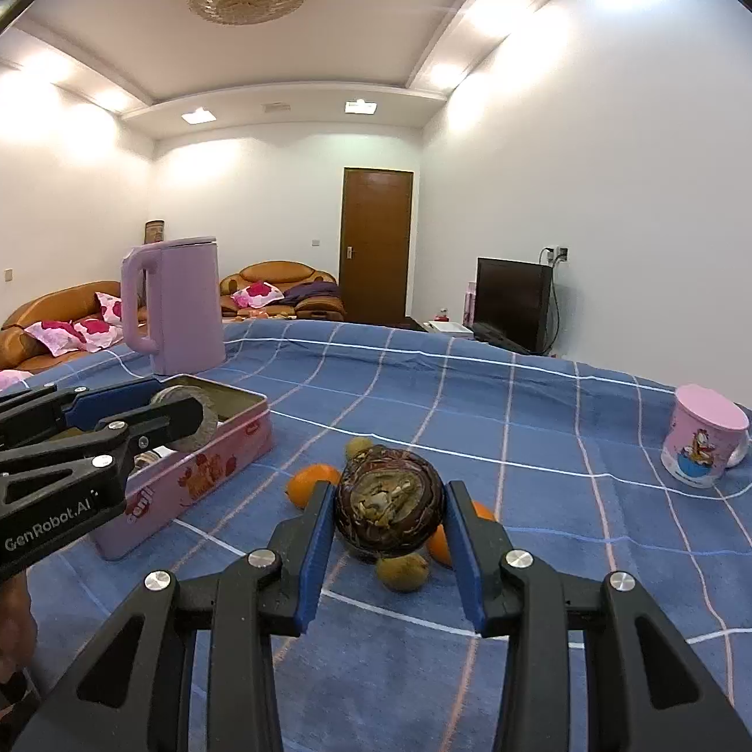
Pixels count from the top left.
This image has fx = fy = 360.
If x runs from the photo's left edge rightward, is the lilac kettle's x minus the round dark brown fruit located at (390,502)'s x negative?
yes
If the image's left-right axis were reversed, which side of the round dark brown fruit located at (390,502) would the lilac kettle be on: right or left?
right
If the picture loses rows of pixels from its bottom, does the round dark brown fruit located at (390,502) outlast the lilac kettle?
no
If depth keying removed only the more distant of the round dark brown fruit located at (390,502) and the lilac kettle, would the lilac kettle disappear from the picture?
yes
If pixel size alone were used to judge real size, would that method overestimate or underestimate the orange located at (300,486) relative to the lilac kettle?
overestimate
